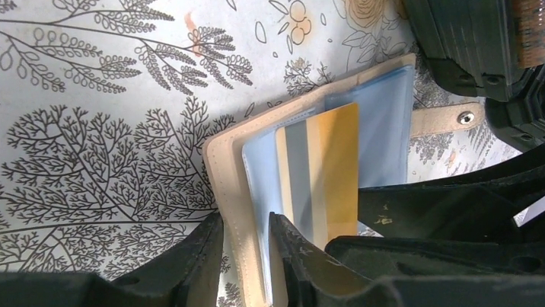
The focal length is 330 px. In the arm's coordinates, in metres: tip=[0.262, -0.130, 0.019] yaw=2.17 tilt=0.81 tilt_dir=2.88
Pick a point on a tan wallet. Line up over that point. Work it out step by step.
Tan wallet: at (431, 121)
Spot straight below the gripper: (247, 221)
Offset right in the picture ≈ 0.187 m
Offset up in the picture ≈ 0.020 m
Picture right, in the arm's axes = (cos(yaw), sin(yaw)) = (cos(2.17), sin(2.17)) = (-0.564, 0.826)
Picture up, in the arm's axes = (-sin(yaw), cos(yaw)) = (-0.826, -0.564)
Move = offset right × picture right + offset up × picture up = 0.187 × (-0.564, 0.826) + 0.020 × (-0.826, -0.564) = (-0.122, 0.143) m
Target = tip + move = (0.262, -0.130) + (-0.122, 0.143) = (0.140, 0.013) m
Length of the move = √((-0.122)² + 0.143²) = 0.188 m
Lined up already (within 0.02 m)? 0.188 ≥ 0.02, so no
